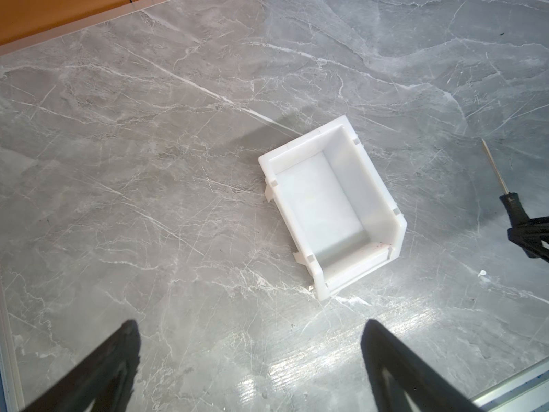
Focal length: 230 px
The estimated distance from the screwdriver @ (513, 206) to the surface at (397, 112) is 19 centimetres.
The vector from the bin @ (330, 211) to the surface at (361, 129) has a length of 13 centimetres.
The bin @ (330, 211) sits 35 centimetres from the camera.
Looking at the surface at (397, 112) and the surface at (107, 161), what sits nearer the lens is the surface at (107, 161).
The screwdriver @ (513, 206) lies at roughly 31 centimetres from the camera.
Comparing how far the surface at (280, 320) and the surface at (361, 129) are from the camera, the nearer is the surface at (280, 320).
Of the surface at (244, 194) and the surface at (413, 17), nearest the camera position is the surface at (244, 194).
